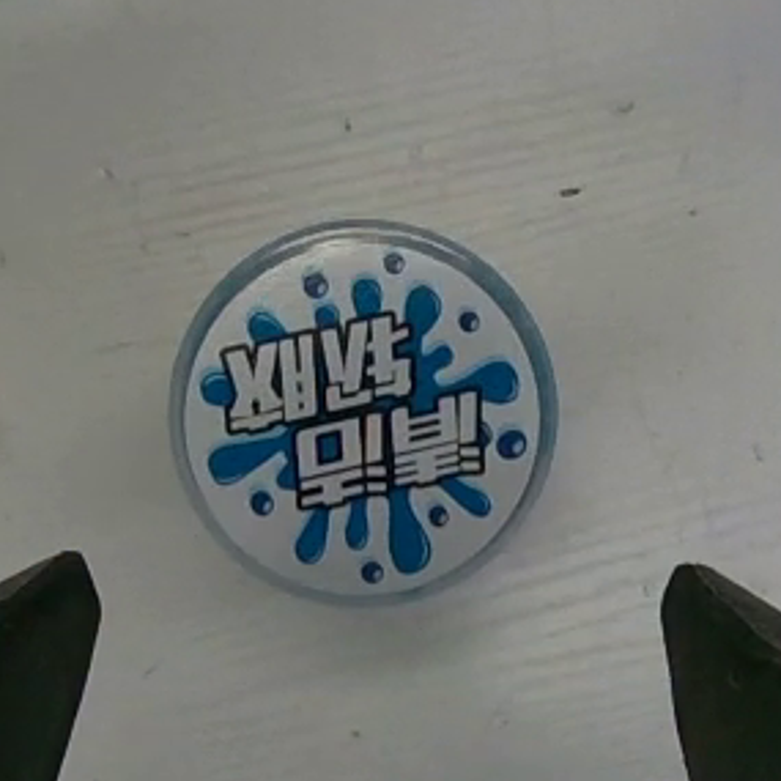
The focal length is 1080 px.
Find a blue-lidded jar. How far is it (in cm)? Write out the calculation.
Position in the image: (363, 385)
Opposite edges: (171, 412), (554, 412)
Apparent size = 554 - 171 = 383 px
Physical size ≈ 6.3 cm
Depth = focal length × physical size / apparent size = 1080 × 6.3 / 383 = 17.8 cm
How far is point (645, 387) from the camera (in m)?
0.247
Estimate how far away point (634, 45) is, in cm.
23.7
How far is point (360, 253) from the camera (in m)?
0.171
